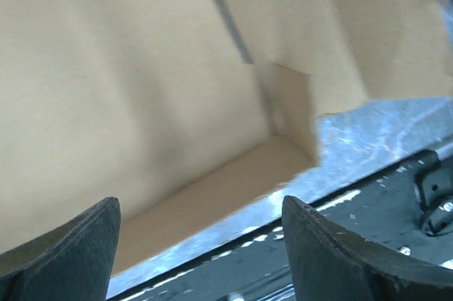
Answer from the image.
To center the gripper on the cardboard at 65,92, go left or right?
left
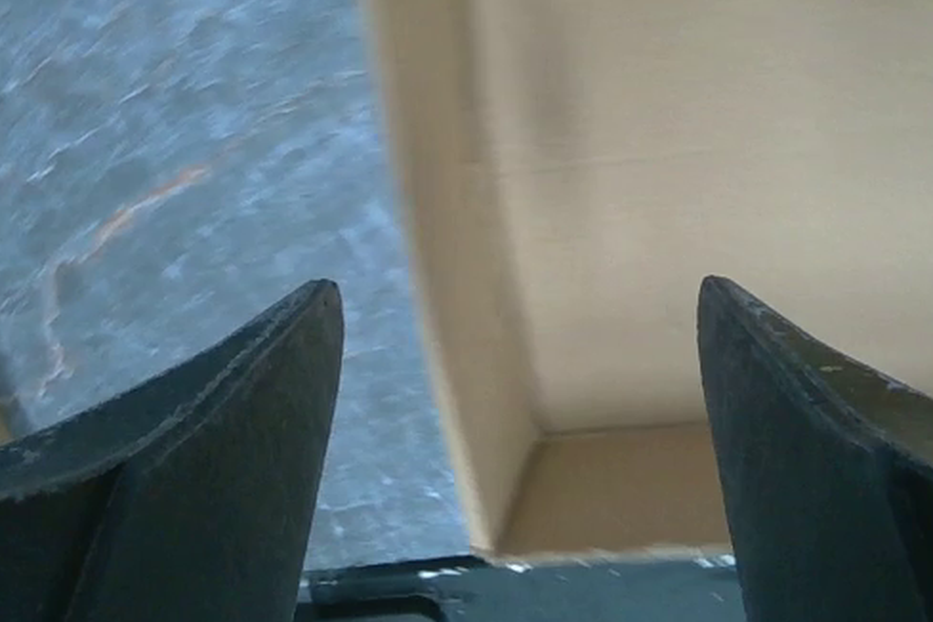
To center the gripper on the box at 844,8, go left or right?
right
